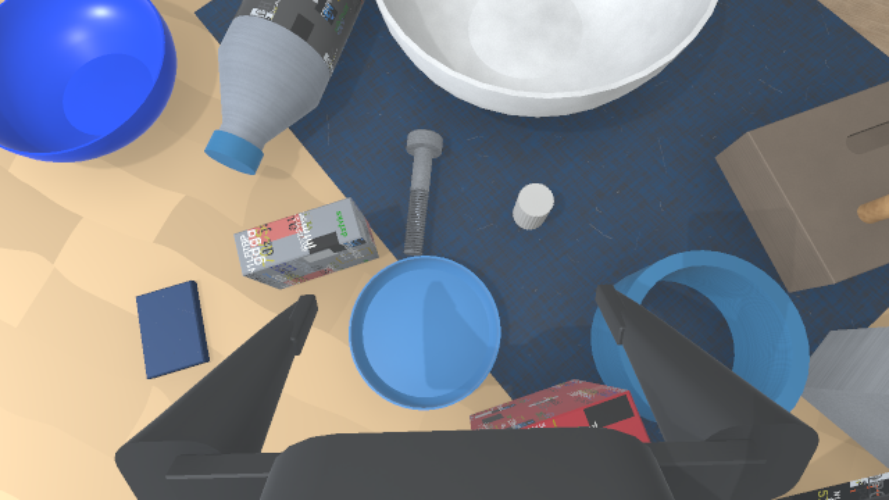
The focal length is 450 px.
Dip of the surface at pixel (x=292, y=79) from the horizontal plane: 59°
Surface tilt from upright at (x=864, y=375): 0°
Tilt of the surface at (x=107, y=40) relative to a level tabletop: 26°
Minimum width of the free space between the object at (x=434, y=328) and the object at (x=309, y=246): 0.011 meters
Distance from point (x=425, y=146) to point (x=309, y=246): 0.099 meters
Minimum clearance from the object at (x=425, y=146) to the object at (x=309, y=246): 0.017 meters
